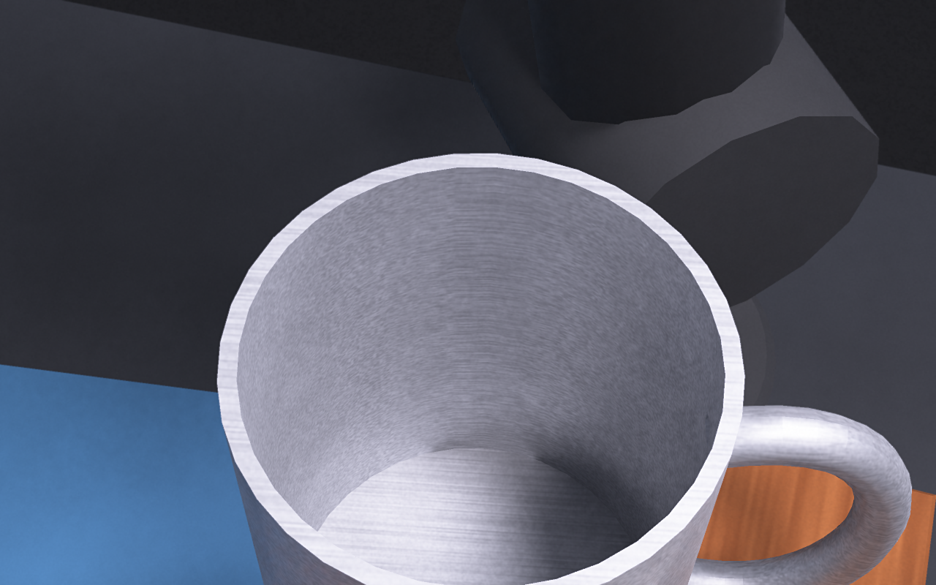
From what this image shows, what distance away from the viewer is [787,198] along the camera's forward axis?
1.403 feet

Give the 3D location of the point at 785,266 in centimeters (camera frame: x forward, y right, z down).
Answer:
(46.1, 9.6, -0.8)

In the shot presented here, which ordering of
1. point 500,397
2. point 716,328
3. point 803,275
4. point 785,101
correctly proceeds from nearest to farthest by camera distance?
point 716,328
point 500,397
point 785,101
point 803,275

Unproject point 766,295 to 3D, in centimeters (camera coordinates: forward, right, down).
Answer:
(62.1, 12.2, 0.1)

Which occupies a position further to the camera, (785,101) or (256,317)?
(785,101)

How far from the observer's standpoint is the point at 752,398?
55.2 centimetres

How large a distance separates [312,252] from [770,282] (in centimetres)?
23.8

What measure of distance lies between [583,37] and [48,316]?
0.311m

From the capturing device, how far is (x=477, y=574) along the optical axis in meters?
0.329

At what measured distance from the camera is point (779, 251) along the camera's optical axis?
45.1cm

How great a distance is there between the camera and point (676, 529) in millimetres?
223

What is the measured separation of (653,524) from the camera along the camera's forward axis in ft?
1.026

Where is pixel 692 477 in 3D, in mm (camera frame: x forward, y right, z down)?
(270, 40, 33)

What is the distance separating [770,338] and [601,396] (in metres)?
0.276

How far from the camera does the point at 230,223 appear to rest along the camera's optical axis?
638 millimetres

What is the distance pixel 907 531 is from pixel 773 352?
22.9cm

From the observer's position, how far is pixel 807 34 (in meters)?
1.761

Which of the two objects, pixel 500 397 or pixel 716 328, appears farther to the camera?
pixel 500 397

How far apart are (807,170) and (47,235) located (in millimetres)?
343

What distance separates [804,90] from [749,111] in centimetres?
2.0

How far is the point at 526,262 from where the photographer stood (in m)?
0.282

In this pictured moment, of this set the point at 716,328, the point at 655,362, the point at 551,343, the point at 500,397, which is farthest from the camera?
the point at 500,397

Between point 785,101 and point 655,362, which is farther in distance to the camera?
point 785,101
